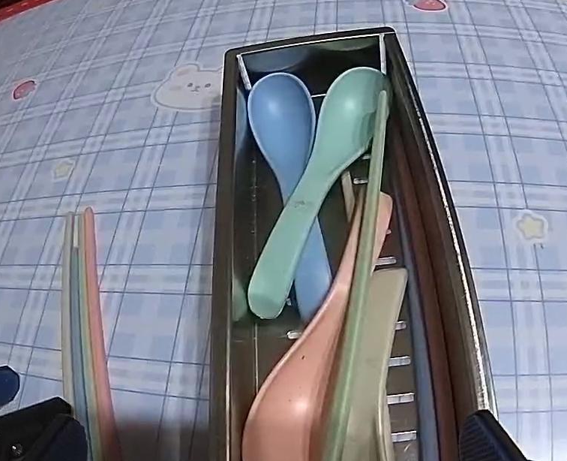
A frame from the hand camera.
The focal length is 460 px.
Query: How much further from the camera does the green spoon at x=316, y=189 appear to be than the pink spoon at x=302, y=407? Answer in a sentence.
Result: How much farther the green spoon at x=316, y=189 is than the pink spoon at x=302, y=407 from the camera: 0.039 m.
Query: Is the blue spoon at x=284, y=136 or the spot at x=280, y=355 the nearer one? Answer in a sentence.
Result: Of the blue spoon at x=284, y=136 and the spot at x=280, y=355, nearest the camera position is the spot at x=280, y=355.
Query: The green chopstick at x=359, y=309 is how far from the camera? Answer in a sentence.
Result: The green chopstick at x=359, y=309 is at a depth of 0.178 m.
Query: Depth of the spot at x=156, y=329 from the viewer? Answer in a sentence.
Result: In this image, the depth of the spot at x=156, y=329 is roughly 0.213 m.
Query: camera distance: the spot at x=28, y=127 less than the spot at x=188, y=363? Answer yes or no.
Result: No
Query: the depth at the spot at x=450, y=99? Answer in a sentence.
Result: From the lens, the spot at x=450, y=99 is about 0.261 m away.
